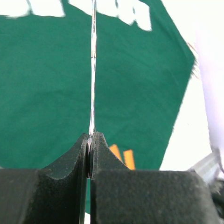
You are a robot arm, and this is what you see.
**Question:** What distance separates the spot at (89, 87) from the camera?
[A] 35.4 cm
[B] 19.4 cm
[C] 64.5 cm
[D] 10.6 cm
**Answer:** A

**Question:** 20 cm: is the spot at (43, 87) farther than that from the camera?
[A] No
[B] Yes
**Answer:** B

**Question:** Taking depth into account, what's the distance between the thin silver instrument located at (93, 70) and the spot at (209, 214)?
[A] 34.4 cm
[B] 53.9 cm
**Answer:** A

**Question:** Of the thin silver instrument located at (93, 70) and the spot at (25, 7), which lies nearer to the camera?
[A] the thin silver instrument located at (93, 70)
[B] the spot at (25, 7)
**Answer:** B

